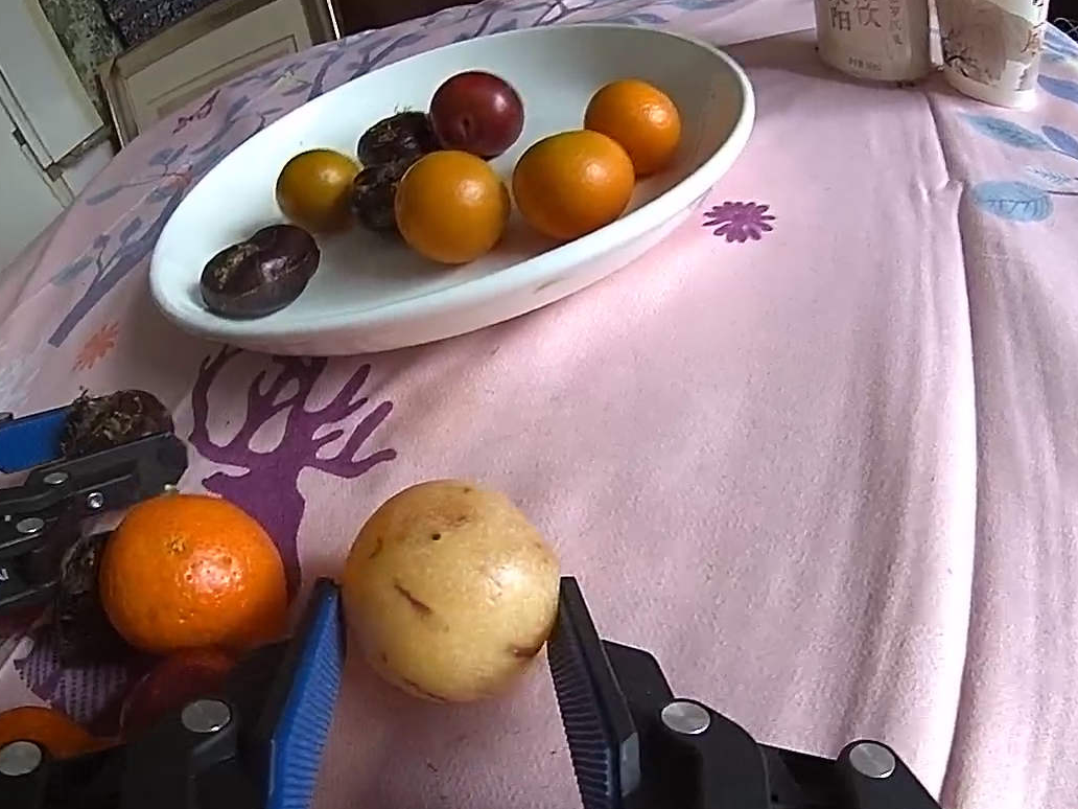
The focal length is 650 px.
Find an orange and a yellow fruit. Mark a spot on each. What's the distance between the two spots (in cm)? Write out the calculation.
Orange: pixel (638, 114), depth ≈ 19.6 cm
Yellow fruit: pixel (452, 200), depth ≈ 19.1 cm
Offset across the image ≈ 7.4 cm
Depth offset = 19.6 - 19.1 = 0.5 cm
Distance = √(offset across the image² + depth offset²) = √(7.4² + 0.5²) = 7.4 cm
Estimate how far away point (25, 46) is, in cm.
104.9
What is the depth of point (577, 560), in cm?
14.1
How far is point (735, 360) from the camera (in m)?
0.160
